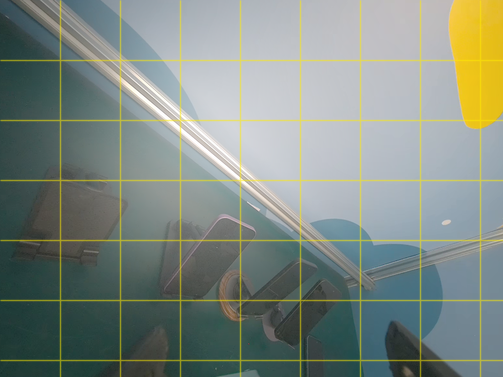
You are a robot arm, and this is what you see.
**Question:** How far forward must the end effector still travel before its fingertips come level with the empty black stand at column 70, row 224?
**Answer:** approximately 0.138 meters

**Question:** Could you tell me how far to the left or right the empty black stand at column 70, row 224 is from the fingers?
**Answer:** 0.213 meters to the left

